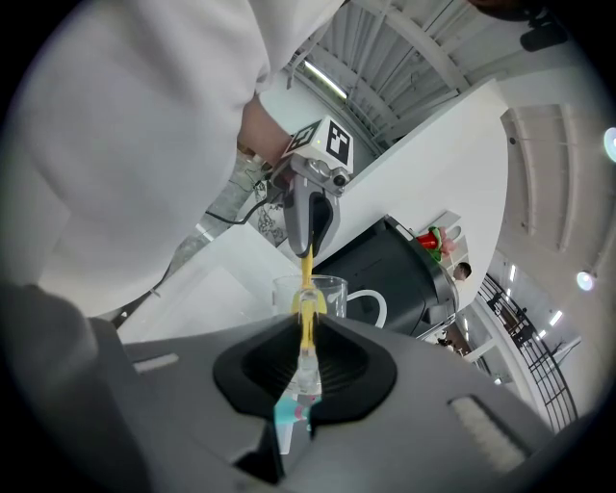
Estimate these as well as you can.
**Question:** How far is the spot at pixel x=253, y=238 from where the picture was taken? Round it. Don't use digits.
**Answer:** sixty-five centimetres

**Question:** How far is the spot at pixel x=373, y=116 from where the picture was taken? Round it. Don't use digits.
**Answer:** two hundred thirty-six centimetres

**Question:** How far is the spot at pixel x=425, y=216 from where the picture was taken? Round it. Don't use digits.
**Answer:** one hundred forty-two centimetres

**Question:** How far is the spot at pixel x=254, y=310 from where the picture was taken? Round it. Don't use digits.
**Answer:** fifty-one centimetres

